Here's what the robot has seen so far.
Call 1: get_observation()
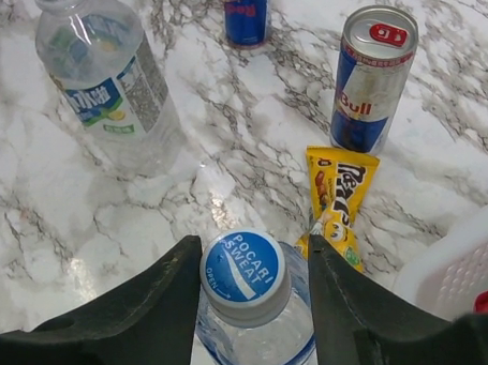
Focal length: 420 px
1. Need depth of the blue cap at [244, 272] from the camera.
Looks like 5.2 in.
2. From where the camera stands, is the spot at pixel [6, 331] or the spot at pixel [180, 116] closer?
The spot at pixel [6, 331] is nearer the lens.
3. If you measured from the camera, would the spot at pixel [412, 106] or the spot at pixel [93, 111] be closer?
Closer: the spot at pixel [93, 111]
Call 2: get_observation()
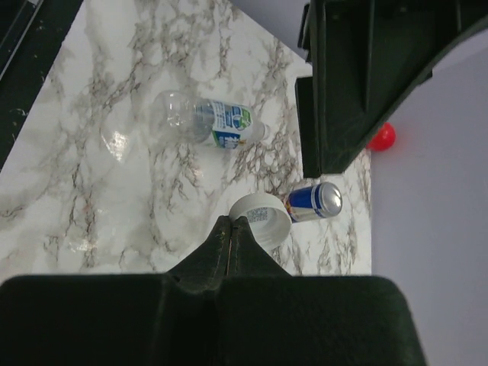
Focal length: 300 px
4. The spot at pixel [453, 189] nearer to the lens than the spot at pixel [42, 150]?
No.
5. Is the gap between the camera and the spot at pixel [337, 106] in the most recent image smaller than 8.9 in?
Yes.
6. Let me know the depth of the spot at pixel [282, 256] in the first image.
Estimated at 5.3 in.
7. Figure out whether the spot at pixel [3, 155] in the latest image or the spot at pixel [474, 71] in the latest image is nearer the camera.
Closer: the spot at pixel [3, 155] in the latest image
